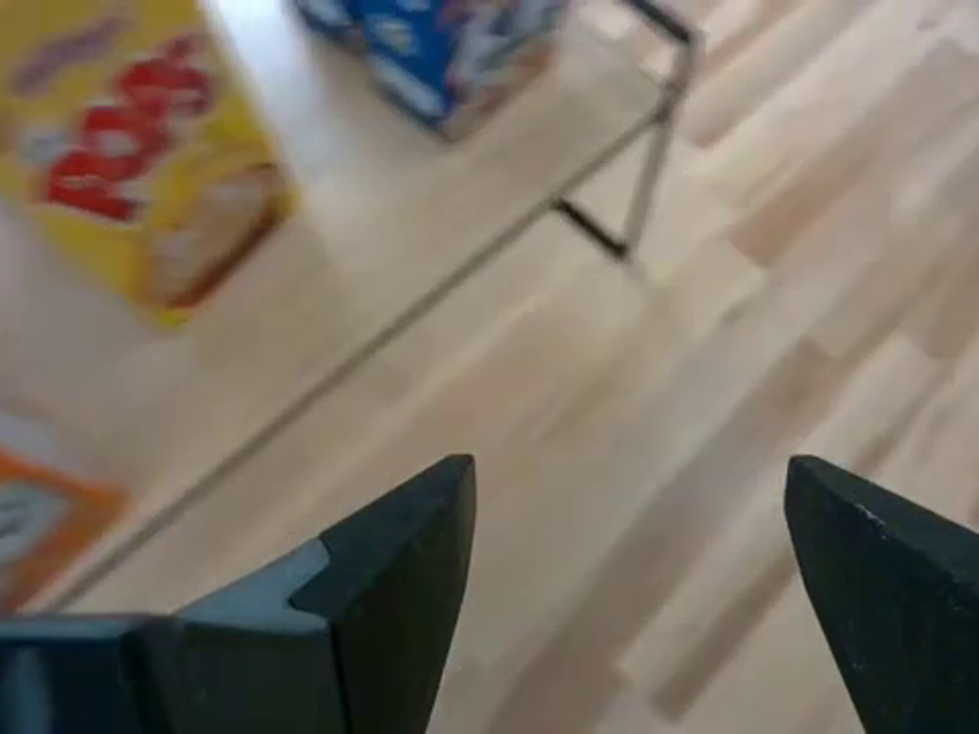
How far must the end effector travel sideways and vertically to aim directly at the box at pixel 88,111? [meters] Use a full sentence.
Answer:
Aligning the claw with the box at pixel 88,111 in the end effector's frame takes 0.138 m left and 0.061 m up.
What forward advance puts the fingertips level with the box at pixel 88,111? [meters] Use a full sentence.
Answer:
In the gripper's forward direction, the gap from the tips to the box at pixel 88,111 measures 0.086 m.
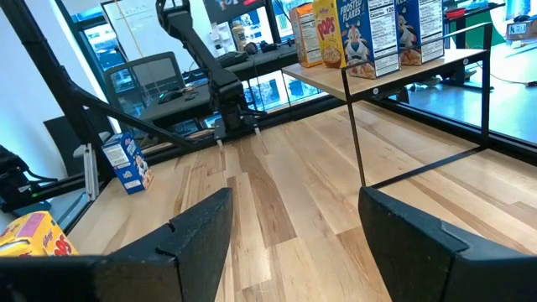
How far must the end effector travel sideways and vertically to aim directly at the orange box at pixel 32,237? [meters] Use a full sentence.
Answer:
Aligning the claw with the orange box at pixel 32,237 in the end effector's frame takes 0.257 m left and 0.123 m down.
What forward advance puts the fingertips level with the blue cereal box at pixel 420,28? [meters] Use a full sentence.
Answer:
In the gripper's forward direction, the gap from the tips to the blue cereal box at pixel 420,28 measures 0.287 m.
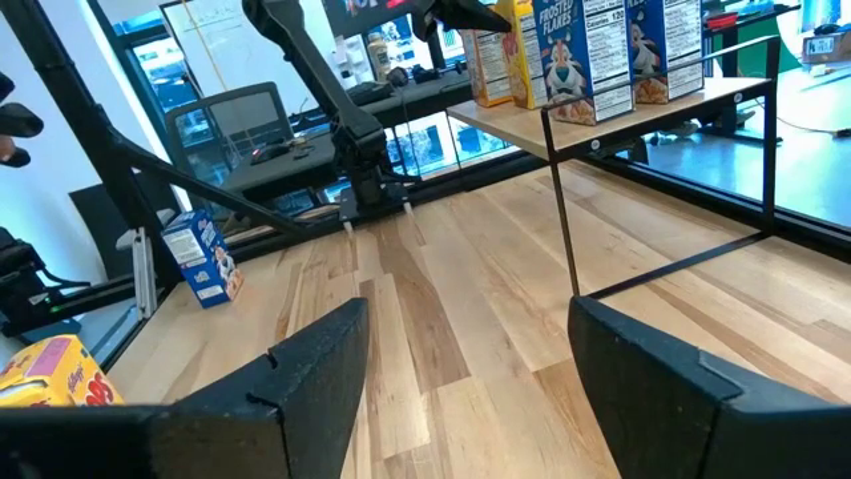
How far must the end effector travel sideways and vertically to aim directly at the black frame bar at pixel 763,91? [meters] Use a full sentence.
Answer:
Aligning the claw with the black frame bar at pixel 763,91 in the end effector's frame takes 0.260 m right and 0.047 m up.
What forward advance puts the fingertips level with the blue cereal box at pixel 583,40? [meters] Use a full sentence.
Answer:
In the gripper's forward direction, the gap from the tips to the blue cereal box at pixel 583,40 measures 0.282 m.
